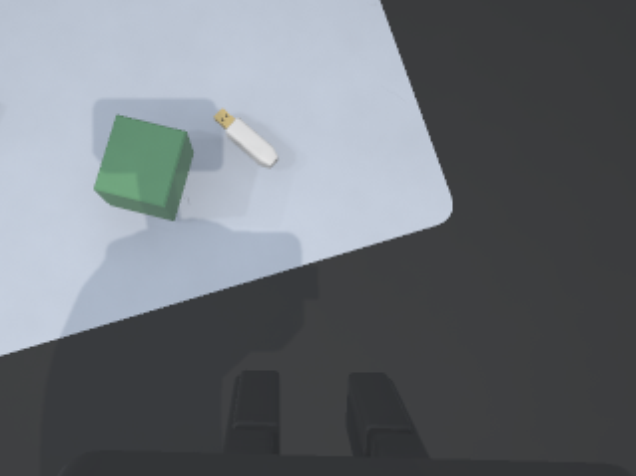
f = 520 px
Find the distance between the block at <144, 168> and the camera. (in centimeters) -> The block at <144, 168> sits about 28.5cm away.
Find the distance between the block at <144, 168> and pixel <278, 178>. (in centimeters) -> That's roughly 8.4cm.
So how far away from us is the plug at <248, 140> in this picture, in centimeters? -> Looks like 32.1cm.
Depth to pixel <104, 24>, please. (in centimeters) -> About 33.8cm.
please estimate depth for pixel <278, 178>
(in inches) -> Approximately 13.0in.
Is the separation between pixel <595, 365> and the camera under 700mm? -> Yes.
